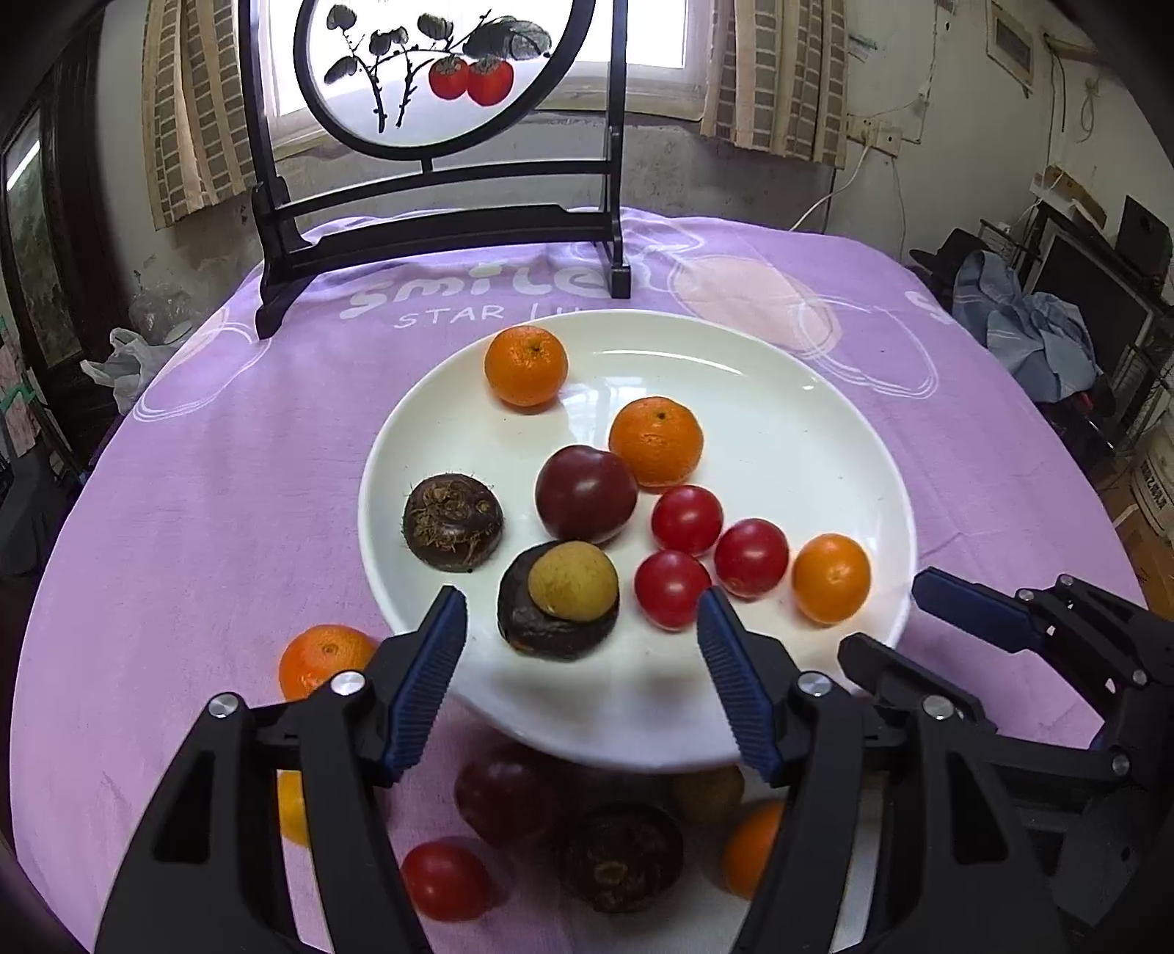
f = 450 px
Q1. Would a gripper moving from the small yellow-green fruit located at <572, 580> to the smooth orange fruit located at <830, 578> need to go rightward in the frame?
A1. Yes.

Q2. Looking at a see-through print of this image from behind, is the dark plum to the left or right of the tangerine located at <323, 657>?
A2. Left.

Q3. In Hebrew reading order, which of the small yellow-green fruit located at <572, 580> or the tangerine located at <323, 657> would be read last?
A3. The tangerine.

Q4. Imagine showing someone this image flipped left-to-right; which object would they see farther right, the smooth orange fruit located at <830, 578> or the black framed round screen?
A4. The black framed round screen.

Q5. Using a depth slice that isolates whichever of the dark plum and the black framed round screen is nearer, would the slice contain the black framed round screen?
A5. No.

